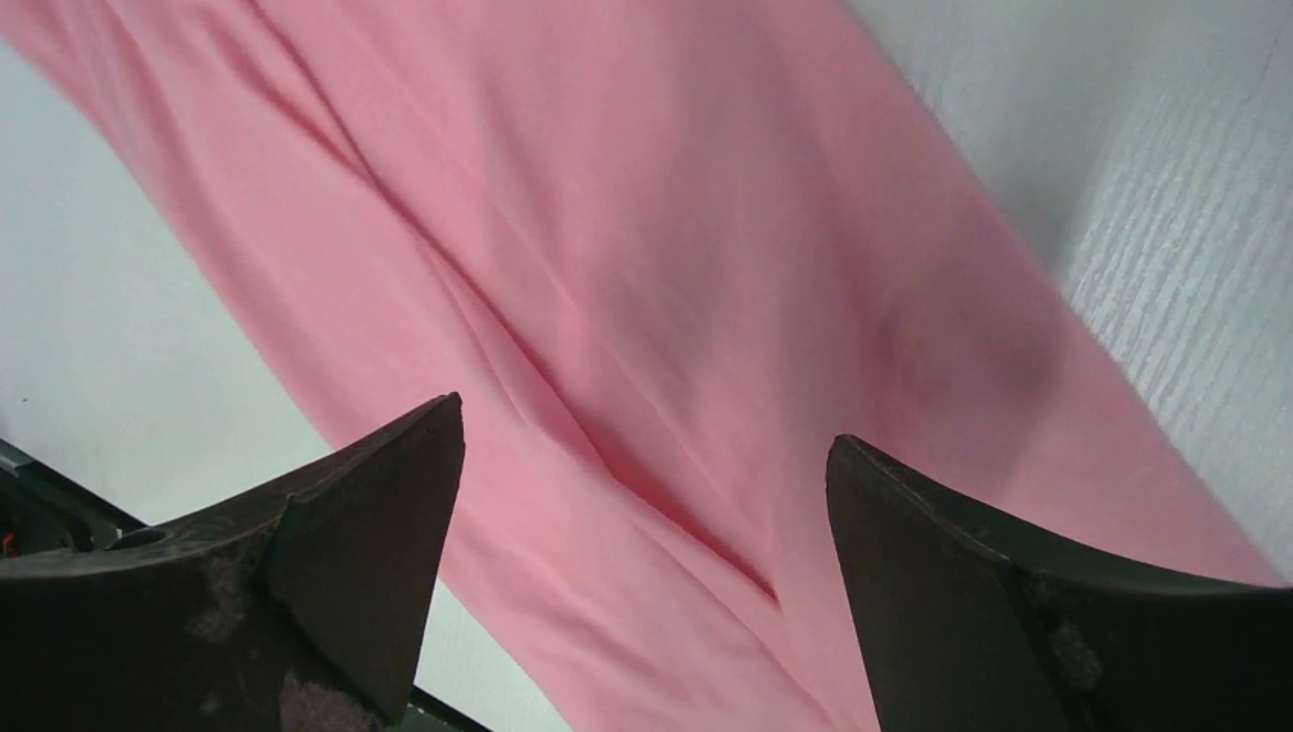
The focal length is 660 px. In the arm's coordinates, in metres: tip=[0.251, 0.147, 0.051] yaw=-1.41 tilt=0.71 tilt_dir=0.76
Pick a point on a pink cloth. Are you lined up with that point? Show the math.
Pink cloth: at (612, 214)
Spot straight below the gripper: (705, 387)
Offset right in the image ~ -0.028 m
Offset up in the image ~ 0.046 m
Image right, in the arm's axes = (cos(yaw), sin(yaw)) = (cos(-1.41), sin(-1.41)) = (0.160, -0.987)
Image up, in the arm's axes = (-sin(yaw), cos(yaw)) = (0.987, 0.160)
Move = offset right * image right + offset up * image up = -0.028 * (0.160, -0.987) + 0.046 * (0.987, 0.160) = (0.041, 0.035) m
Target = tip + move = (0.251, 0.147) + (0.041, 0.035) = (0.292, 0.182) m
Length of the move = sqrt(0.041**2 + 0.035**2) = 0.054 m
Lined up (within 0.02 m)? 0.054 >= 0.02, so no
